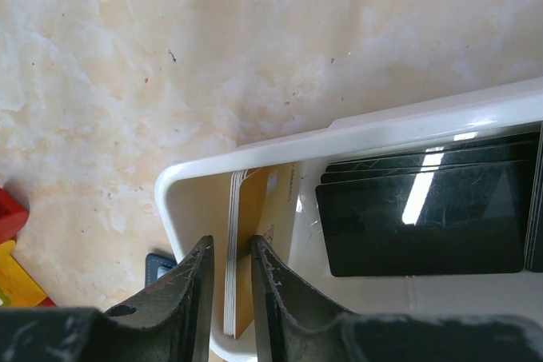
### Tell me whether the white tray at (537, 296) sits left of the fingers. (yes/no)
No

